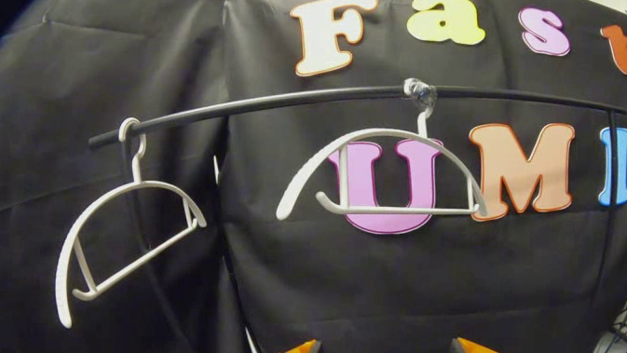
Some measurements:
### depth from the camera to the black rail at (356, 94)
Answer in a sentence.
From where the picture was taken, the black rail at (356, 94) is about 322 mm away.

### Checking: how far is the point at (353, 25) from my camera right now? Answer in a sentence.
The distance between the lens and the point at (353, 25) is 721 mm.

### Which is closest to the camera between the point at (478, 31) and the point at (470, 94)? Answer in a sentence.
Of the point at (478, 31) and the point at (470, 94), the camera is closer to the point at (470, 94).

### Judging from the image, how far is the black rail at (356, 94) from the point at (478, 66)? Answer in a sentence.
In the real scene, the black rail at (356, 94) and the point at (478, 66) are separated by 540 mm, point to point.

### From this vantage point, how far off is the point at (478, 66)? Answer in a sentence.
The point at (478, 66) lies at roughly 646 mm from the camera.

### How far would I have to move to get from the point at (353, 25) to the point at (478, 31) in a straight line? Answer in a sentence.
From the point at (353, 25) to the point at (478, 31) it is 337 mm.

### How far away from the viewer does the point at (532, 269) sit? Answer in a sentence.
The point at (532, 269) appears at a camera distance of 650 mm.

